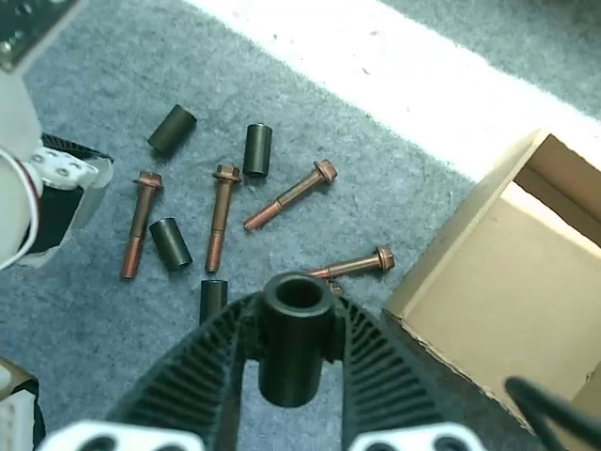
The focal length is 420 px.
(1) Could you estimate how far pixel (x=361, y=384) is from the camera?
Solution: 9.0cm
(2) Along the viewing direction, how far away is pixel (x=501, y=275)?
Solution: 30.5cm
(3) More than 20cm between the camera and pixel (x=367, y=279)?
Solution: yes
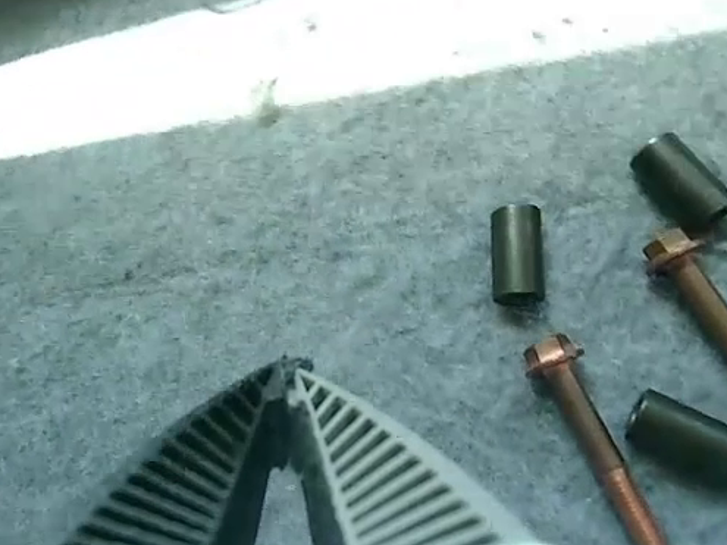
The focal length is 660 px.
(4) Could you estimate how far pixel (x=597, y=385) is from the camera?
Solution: 22.8cm
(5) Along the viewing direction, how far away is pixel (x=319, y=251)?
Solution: 26.6cm
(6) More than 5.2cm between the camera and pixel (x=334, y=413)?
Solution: yes
